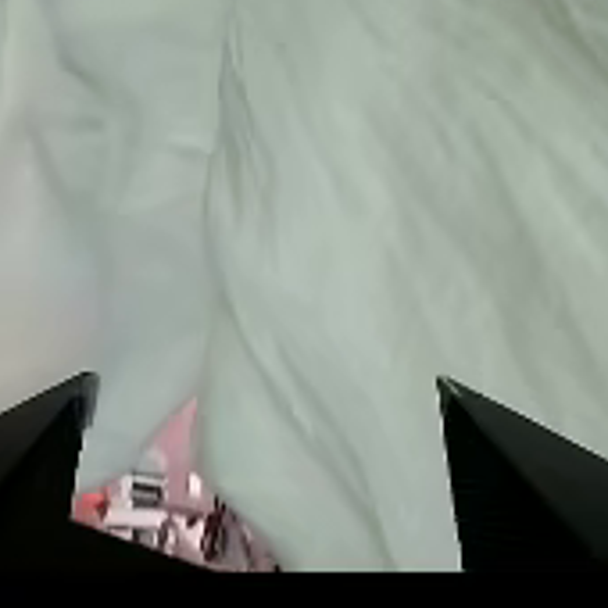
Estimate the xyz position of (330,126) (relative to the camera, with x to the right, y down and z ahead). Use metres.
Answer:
(0.012, -0.083, 0.388)

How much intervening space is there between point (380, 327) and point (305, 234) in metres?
0.056

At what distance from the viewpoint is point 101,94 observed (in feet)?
1.342

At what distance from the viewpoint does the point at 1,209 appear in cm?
39.5

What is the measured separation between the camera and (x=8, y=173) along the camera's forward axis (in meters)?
0.399

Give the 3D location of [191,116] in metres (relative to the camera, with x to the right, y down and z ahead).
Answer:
(-0.055, -0.092, 0.400)

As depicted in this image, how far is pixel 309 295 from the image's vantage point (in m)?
0.368

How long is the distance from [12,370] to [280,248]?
0.140m

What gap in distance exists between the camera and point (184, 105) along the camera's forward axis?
0.402m

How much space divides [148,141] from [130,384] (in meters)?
0.120

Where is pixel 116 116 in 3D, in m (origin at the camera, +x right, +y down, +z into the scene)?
(-0.093, -0.094, 0.405)

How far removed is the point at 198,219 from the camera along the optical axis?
15.21 inches

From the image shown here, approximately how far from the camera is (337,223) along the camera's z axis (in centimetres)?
38.0

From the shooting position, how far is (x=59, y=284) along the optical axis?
1.268 feet

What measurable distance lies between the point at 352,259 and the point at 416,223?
0.033m

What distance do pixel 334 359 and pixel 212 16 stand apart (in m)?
0.185

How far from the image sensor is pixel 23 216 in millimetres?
392

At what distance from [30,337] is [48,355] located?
0.50 inches
